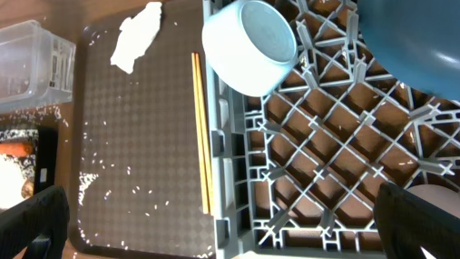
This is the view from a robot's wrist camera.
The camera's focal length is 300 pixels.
Does the end effector have to travel left to line up with the grey rack @ (242, 175)? (Y/N)
Answer: N
Shift the hand to face the white bowl @ (249, 40): how much over and up or down?
Answer: right by 23 millimetres, then up by 2 millimetres
Distance from the jaw tips to the white bowl @ (249, 40) along the approach axis?
Answer: 230 millimetres
